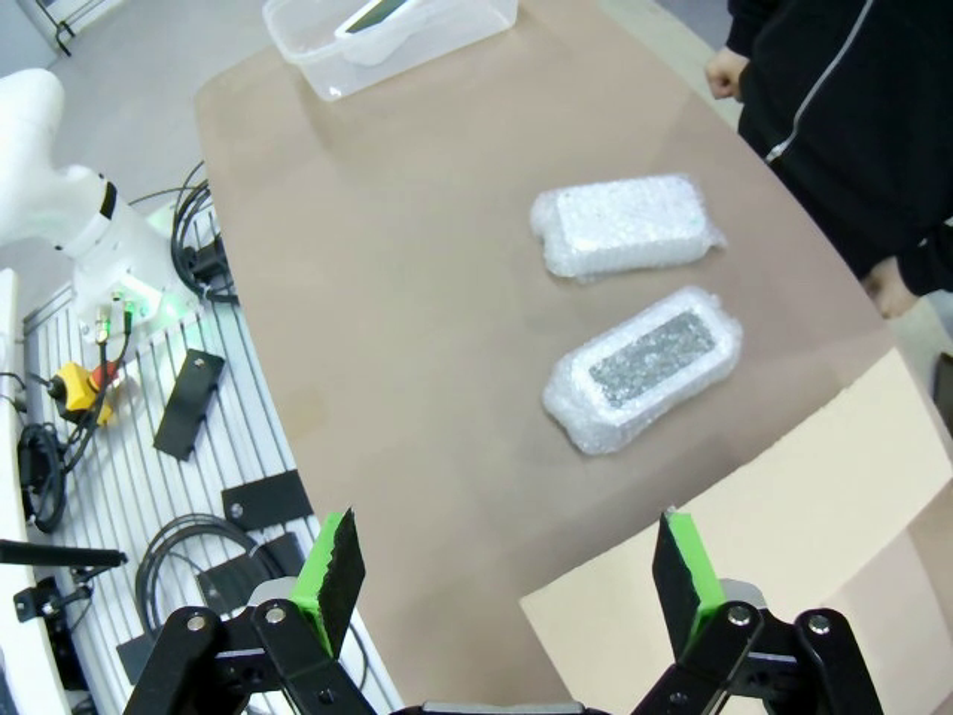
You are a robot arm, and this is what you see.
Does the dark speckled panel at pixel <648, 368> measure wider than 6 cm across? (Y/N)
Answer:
N
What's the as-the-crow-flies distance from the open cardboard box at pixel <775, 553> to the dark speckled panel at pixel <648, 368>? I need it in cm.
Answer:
17.8
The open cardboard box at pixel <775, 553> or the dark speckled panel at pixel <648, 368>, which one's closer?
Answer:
open cardboard box
